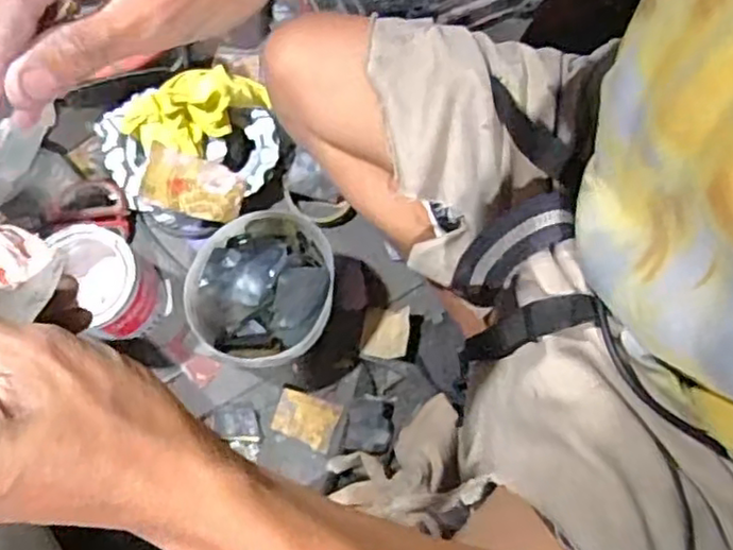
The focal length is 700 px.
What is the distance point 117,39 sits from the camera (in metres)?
0.273

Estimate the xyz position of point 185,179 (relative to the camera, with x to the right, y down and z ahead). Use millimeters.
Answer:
(-208, -109, 801)

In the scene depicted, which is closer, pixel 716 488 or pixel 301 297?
pixel 716 488

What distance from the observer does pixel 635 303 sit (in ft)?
1.229

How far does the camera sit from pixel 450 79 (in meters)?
0.571

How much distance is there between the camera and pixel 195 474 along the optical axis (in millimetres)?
248

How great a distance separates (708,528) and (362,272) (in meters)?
0.513

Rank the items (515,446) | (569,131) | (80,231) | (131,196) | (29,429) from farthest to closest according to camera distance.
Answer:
(131,196) > (80,231) > (569,131) > (515,446) > (29,429)

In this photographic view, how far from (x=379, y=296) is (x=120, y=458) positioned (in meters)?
0.603

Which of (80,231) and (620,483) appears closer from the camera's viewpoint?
(620,483)

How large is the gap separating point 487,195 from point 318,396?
363mm

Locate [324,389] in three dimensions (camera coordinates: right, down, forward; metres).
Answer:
(-0.049, 0.133, 0.810)

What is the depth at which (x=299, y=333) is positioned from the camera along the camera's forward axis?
76.8 centimetres

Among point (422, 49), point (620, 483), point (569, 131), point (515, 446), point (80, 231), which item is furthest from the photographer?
point (80, 231)

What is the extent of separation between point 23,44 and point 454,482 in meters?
0.516

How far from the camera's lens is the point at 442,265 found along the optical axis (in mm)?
641

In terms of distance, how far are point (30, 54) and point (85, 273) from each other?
0.522m

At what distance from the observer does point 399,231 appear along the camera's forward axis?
68.0 cm

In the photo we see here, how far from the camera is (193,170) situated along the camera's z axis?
2.639 ft

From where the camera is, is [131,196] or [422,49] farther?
[131,196]

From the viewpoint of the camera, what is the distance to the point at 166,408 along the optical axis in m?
0.257

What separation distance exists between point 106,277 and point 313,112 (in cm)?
28.8

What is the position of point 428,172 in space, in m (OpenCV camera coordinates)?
(0.052, -0.085, 0.581)
